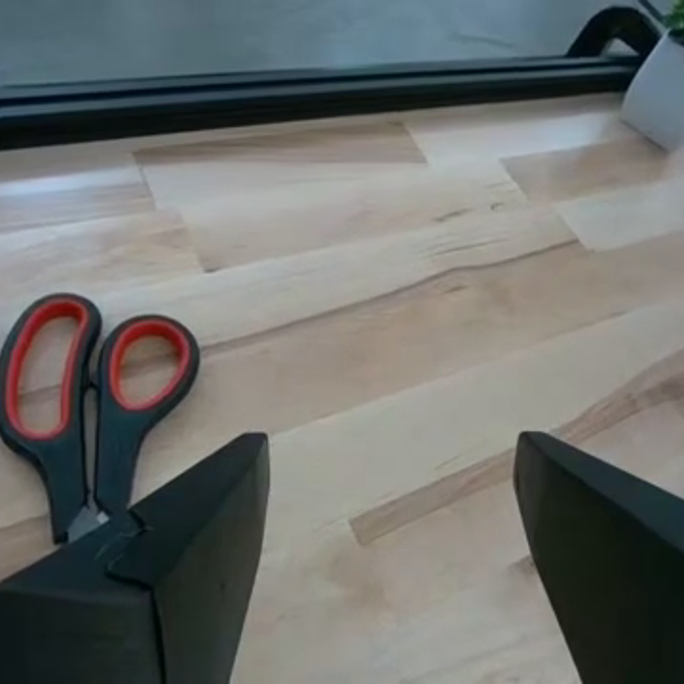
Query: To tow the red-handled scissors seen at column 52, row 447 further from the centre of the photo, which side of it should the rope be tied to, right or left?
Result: Left
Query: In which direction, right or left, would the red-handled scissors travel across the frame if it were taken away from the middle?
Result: Left
